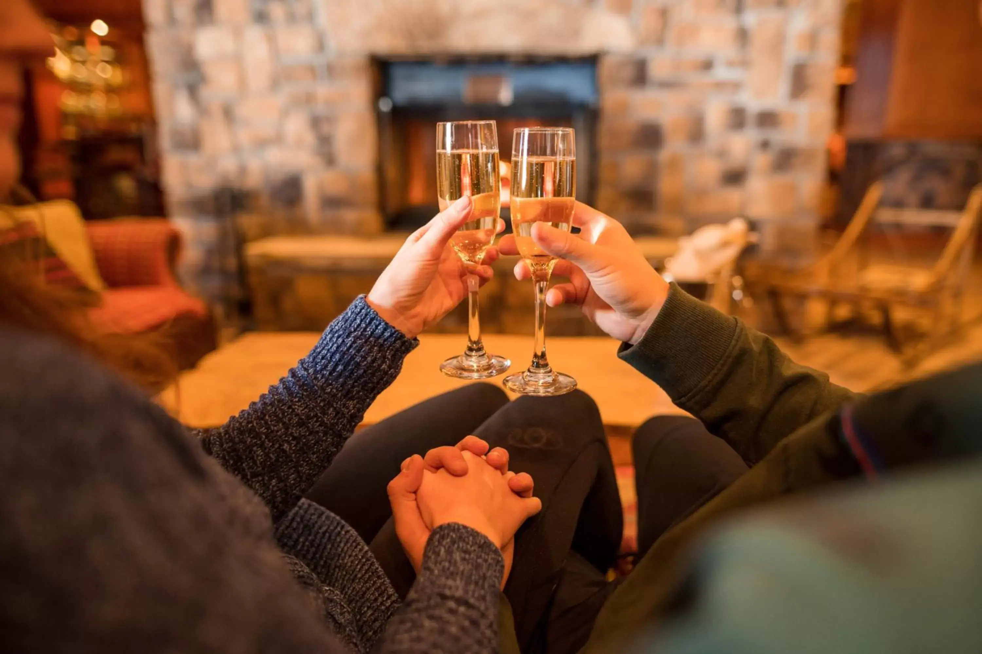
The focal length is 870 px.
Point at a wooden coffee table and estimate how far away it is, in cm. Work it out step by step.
Pixel: (415, 380)
Opposite edges: (164, 392), (667, 395)
Size in pixels = √((667 − 164)² + (395 − 392)²) = 503 px
True size ≈ 74.6 cm
Distance from the camera = focal length × true size ÷ size in pixels = 870 × 74.6 ÷ 503 = 129.0 cm
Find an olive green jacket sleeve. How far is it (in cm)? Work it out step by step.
Pixel: (731, 377)
Opposite edges: (648, 330), (813, 418)
Size in pixels = √((813 − 648)² + (418 − 330)²) = 187 px
True size ≈ 13.9 cm
Distance from the camera = focal length × true size ÷ size in pixels = 870 × 13.9 ÷ 187 = 64.7 cm
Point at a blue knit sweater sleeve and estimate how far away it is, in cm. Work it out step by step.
Pixel: (311, 408)
Opposite edges: (243, 481), (388, 323)
Size in pixels = √((388 − 243)² + (481 − 323)²) = 214 px
True size ≈ 16.2 cm
Distance from the camera = focal length × true size ÷ size in pixels = 870 × 16.2 ÷ 214 = 65.9 cm
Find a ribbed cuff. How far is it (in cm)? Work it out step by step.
Pixel: (681, 344)
Opposite edges: (645, 376), (719, 312)
Size in pixels = √((719 − 645)² + (376 − 312)²) = 98 px
True size ≈ 7.3 cm
Distance from the camera = focal length × true size ÷ size in pixels = 870 × 7.3 ÷ 98 = 64.8 cm
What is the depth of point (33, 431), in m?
0.351
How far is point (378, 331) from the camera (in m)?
0.672
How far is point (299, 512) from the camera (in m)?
0.681
